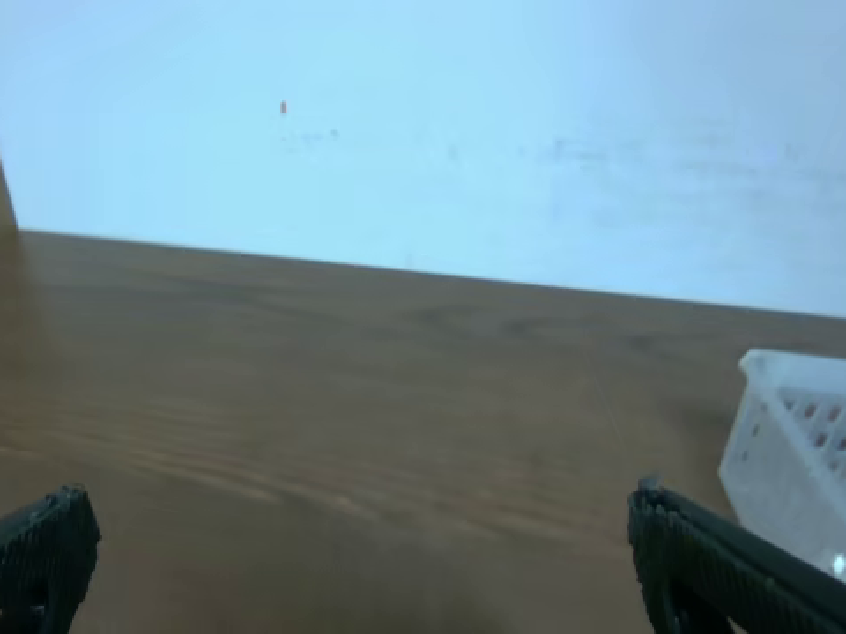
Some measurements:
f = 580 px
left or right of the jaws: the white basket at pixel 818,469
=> right
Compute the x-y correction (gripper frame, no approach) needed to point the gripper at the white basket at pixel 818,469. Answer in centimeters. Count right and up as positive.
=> 22.0, -11.1
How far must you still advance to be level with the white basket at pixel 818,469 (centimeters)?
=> 14.1
